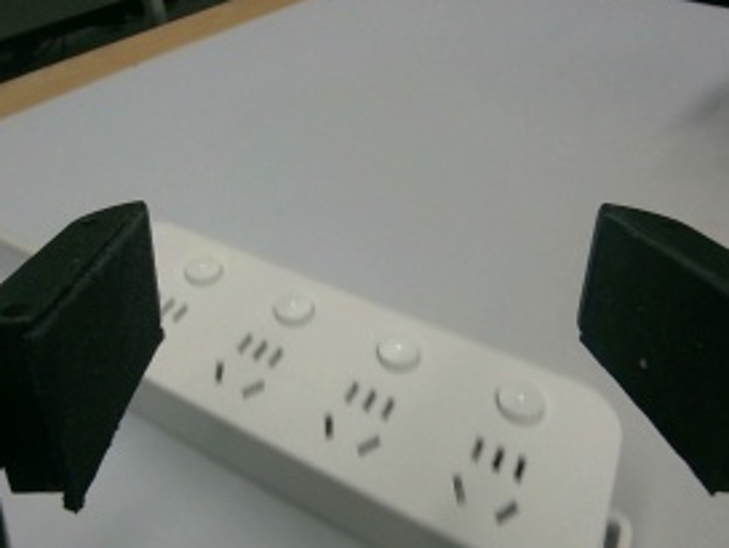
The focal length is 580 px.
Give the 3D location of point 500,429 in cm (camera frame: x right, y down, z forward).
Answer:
(4.1, 4.7, 18.1)

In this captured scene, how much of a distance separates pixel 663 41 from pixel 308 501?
46.9 cm

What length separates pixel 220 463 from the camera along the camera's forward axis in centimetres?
20.1

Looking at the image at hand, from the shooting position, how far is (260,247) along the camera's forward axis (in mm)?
283

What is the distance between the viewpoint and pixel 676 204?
0.317 metres

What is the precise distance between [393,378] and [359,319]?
0.092ft

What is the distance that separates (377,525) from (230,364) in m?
0.069

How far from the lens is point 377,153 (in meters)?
0.347

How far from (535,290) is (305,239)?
0.111 meters

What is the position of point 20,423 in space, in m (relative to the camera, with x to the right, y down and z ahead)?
(-0.044, 0.019, 0.071)

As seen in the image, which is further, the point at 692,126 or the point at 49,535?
the point at 692,126

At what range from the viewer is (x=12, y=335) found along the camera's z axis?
0.066m

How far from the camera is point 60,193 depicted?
31.1 centimetres

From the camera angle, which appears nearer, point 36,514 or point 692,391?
point 692,391

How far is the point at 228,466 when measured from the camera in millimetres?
200

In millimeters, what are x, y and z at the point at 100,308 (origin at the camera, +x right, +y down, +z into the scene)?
(-39, 5, 83)

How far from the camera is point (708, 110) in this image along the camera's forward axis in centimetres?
39.4

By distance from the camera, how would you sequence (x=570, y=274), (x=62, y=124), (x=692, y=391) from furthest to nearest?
1. (x=62, y=124)
2. (x=570, y=274)
3. (x=692, y=391)

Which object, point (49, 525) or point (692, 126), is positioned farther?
point (692, 126)

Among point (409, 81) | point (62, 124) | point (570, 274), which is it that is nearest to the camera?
point (570, 274)

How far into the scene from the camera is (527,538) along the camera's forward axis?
15.7 centimetres

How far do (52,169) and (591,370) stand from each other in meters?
0.305

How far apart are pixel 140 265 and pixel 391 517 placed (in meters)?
0.109
